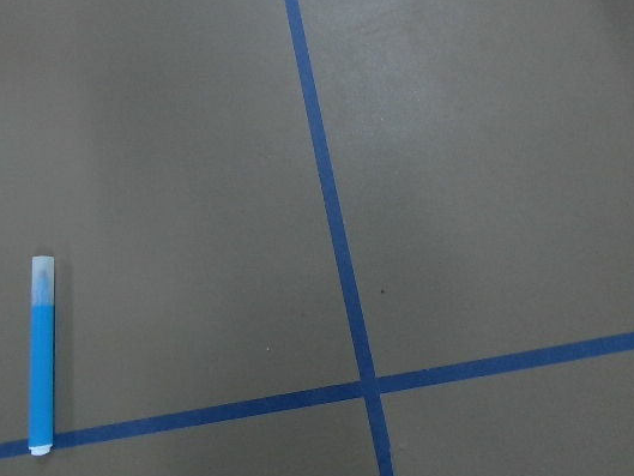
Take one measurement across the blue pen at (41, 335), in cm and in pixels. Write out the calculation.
Actual size ≈ 13.4 cm
Opposite edges: (41, 257), (41, 455)
Size in pixels = 455 − 257 = 198 px
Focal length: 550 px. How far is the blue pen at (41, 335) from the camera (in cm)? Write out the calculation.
Distance = focal length × actual size / size in pixels = 550 × 13.4 / 198 = 37.2 cm
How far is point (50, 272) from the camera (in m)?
0.405
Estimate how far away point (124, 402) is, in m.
0.377
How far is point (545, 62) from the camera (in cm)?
38.8
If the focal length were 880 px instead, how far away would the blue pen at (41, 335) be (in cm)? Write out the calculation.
Distance = focal length × actual size / size in pixels = 880 × 13.4 / 198 = 59.6 cm
